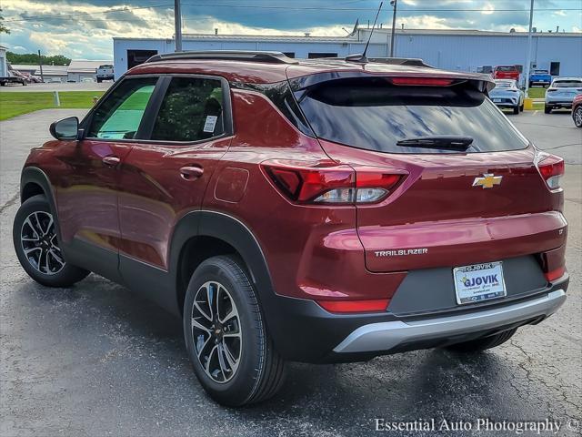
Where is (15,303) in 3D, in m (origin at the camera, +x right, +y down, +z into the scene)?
(-2.17, 0.67, 4.96)

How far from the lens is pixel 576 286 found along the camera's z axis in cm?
550

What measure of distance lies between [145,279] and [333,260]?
165 centimetres

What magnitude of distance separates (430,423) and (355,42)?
61165 mm

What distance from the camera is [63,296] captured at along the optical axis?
5.15m

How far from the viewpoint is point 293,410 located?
337cm

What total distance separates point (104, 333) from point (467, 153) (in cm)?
274

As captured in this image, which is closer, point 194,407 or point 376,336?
point 376,336

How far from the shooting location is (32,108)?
29.0 meters

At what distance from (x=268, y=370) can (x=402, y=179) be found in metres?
1.15

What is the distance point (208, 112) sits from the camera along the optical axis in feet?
11.9

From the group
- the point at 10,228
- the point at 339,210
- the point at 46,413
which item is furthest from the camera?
the point at 10,228

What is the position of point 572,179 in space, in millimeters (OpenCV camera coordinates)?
(5100, -700, 11422)

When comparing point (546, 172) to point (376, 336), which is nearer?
point (376, 336)

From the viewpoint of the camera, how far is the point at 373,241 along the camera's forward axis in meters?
2.77

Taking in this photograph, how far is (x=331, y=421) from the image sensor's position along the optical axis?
10.7 feet

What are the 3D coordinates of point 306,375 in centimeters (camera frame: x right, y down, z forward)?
(9, 94, 379)

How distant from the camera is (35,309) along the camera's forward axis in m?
4.85

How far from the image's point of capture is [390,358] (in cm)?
407

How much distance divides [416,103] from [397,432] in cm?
167

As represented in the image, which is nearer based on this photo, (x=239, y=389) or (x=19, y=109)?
(x=239, y=389)

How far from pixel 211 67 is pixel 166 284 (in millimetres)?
1310

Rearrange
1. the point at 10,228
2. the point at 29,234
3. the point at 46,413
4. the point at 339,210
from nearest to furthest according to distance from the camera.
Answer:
the point at 339,210
the point at 46,413
the point at 29,234
the point at 10,228
